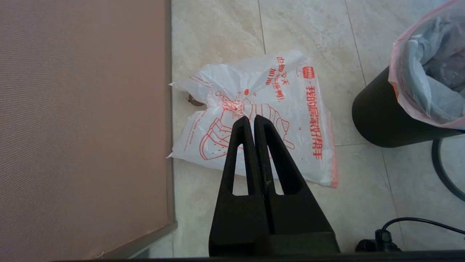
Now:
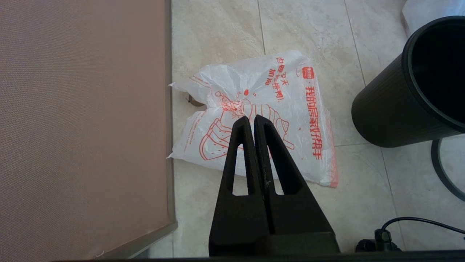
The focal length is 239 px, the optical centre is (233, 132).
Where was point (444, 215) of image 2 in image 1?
[444, 216]
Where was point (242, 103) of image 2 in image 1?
[242, 102]
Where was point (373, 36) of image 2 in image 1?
[373, 36]
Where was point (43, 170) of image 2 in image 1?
[42, 171]
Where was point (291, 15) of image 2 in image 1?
[291, 15]
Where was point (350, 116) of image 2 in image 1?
[351, 116]
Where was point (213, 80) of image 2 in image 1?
[213, 80]
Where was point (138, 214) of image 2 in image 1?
[138, 214]
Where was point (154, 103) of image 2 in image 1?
[154, 102]
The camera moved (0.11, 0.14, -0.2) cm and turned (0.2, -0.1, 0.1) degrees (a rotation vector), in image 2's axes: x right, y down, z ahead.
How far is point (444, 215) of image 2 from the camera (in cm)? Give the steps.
Same point in image 1: (444, 216)
Lens distortion: small
With the camera's turn undone = (444, 216) rotated by (-0.2, 0.1, -0.1) degrees = (445, 217)
Disparity in y = 217 - 215 = 2 px, too small to triangulate
Estimated depth ~ 65.2 cm
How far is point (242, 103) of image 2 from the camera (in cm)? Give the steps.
Same point in image 1: (242, 102)
Lens distortion: small
With the camera's turn undone = (242, 102) rotated by (-0.2, 0.1, -0.1) degrees = (242, 103)
Disparity in x = 242 - 242 = 0 px, too small to triangulate
Estimated depth ~ 59.7 cm
